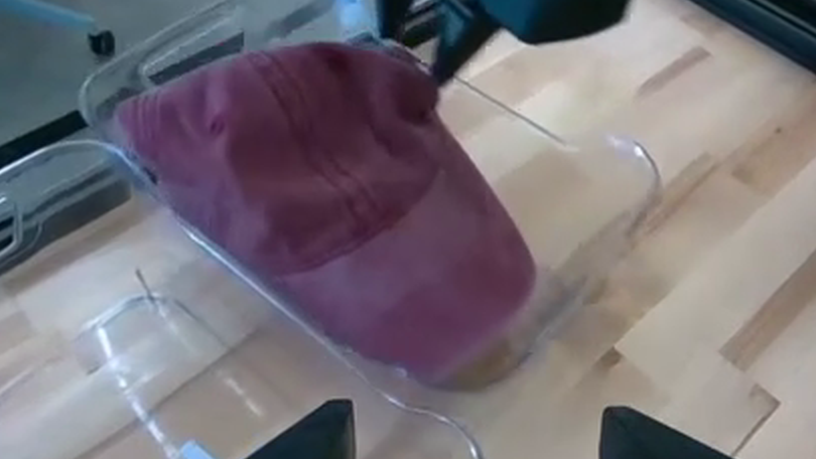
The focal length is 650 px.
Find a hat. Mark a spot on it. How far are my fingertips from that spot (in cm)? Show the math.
Where the fingertips would meet: at (487, 433), depth: about 11.0 cm
Hat: at (297, 149), depth: about 30.6 cm
Ahead = object depth - fingertip depth = 30.6 - 11.0 = 19.6 cm
Right of the fingertips: about -7.1 cm
Down from the fingertips: about -9.9 cm
Total distance = sqrt(ahead^2 + right^2 + down^2) = sqrt(19.6^2 + (-7.1)^2 + (-9.9)^2) = 23.1 cm
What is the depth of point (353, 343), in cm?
33.2
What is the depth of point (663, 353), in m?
0.377
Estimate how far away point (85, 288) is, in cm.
37.6
